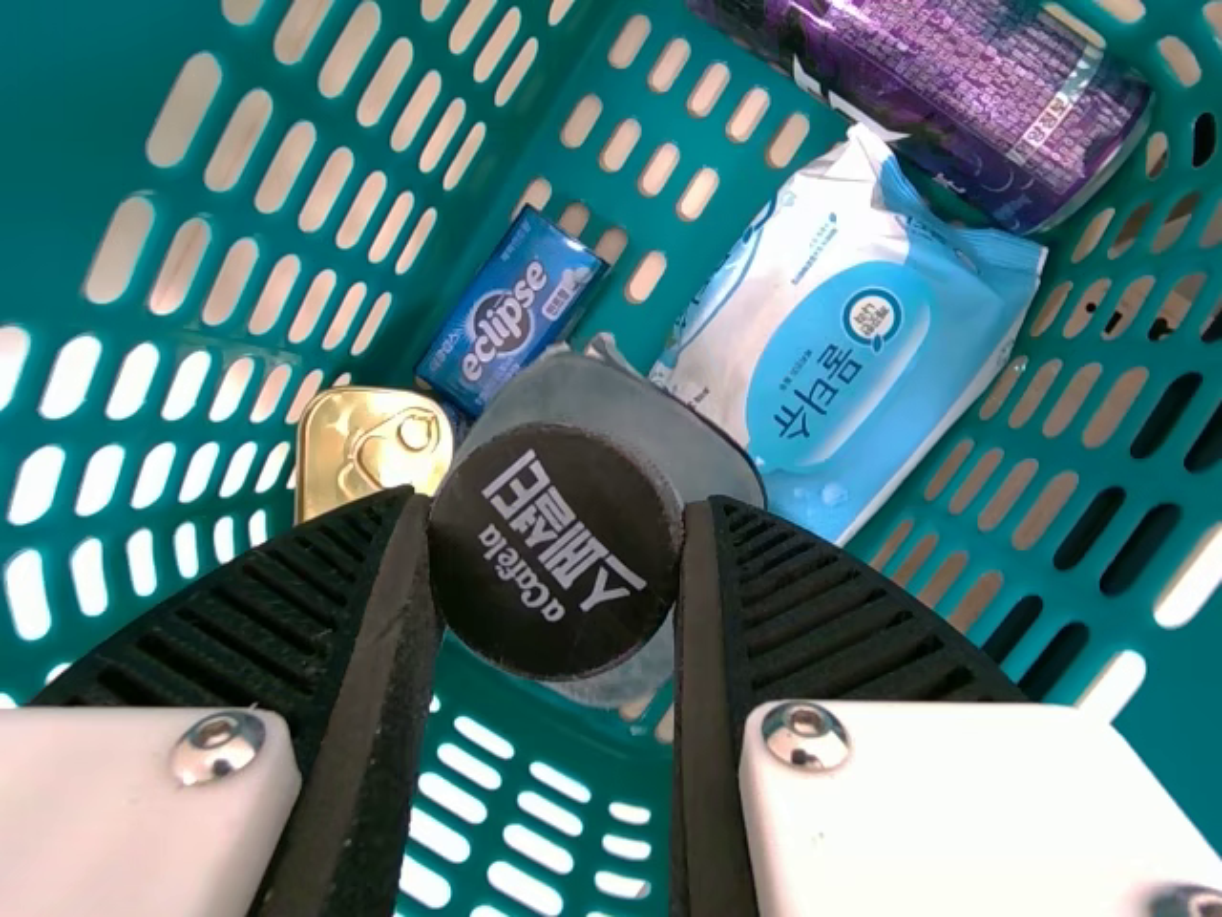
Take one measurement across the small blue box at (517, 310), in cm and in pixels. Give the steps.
Actual span ≈ 7.4 cm
Edges: (455, 403), (569, 235)
Apparent span = √((569 − 455)² + (403 − 235)²) = 203 px
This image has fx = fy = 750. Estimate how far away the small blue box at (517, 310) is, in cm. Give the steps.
Depth = focal length × actual span ÷ apparent span = 750 × 7.4 ÷ 203 = 27.3 cm
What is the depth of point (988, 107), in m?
0.228
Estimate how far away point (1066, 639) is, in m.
0.172
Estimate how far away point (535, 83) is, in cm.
26.8
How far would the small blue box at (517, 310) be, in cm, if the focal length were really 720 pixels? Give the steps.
Depth = focal length × actual span ÷ apparent span = 720 × 7.4 ÷ 203 = 26.2 cm
